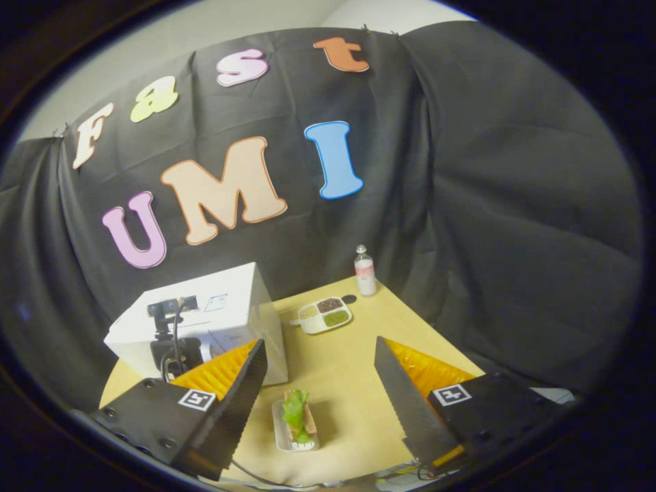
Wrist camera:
[INFO] Distance (the spot at pixel x=162, y=272, the spot at pixel x=454, y=108) (mm): 1274
[INFO] the spot at pixel x=136, y=279 depth (from camera) (mm): 603
[INFO] estimated 3D distance, the spot at pixel x=390, y=272 to the spot at pixel x=195, y=196 (mm): 795
[INFO] distance camera to the spot at pixel x=454, y=108 (mm): 547
[INFO] closer one (the spot at pixel x=390, y=272, the spot at pixel x=162, y=272): spot at pixel x=162, y=272
[INFO] the spot at pixel x=182, y=153 camera distance (mm): 536
[INFO] larger camera distance the spot at pixel x=195, y=196 or the spot at pixel x=365, y=221: spot at pixel x=365, y=221
